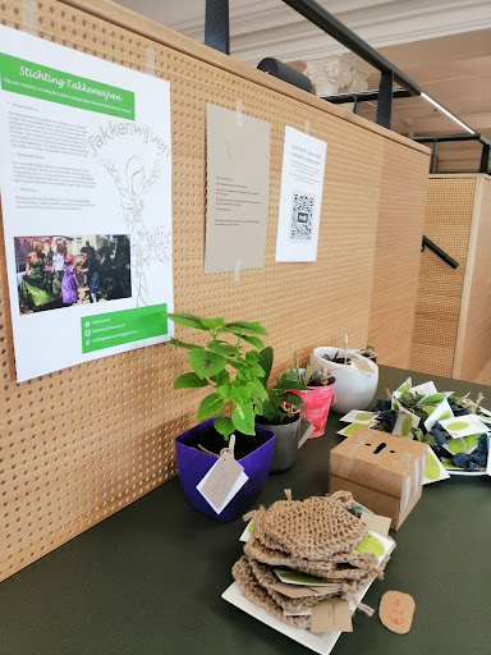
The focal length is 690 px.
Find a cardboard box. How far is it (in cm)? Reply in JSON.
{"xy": [380, 472], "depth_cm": 88.2}
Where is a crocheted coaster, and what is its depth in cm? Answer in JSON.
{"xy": [311, 527], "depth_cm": 76.1}
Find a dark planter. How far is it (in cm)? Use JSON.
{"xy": [205, 462], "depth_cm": 85.4}
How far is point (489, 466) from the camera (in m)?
1.013
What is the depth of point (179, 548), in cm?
82.8
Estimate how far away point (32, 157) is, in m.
0.724
